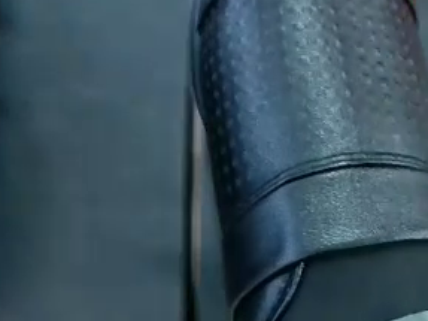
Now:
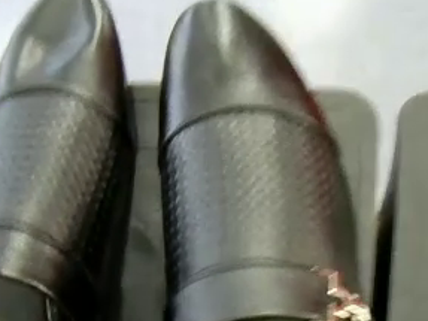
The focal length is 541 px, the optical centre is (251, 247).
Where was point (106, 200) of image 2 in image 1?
out of view
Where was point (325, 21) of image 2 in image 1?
out of view
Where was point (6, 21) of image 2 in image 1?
out of view
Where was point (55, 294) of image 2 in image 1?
out of view
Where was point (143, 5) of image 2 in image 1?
out of view
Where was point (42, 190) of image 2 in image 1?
out of view
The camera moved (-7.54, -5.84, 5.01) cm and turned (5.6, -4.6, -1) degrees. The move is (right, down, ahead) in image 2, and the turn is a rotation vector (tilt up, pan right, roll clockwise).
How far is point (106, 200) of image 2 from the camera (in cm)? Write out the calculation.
Match in image 1: out of view, so can't triangulate
Depth by eye: about 24.3 cm
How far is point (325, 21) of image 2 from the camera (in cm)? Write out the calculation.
Match in image 1: out of view, so can't triangulate
Depth by eye: about 150.7 cm
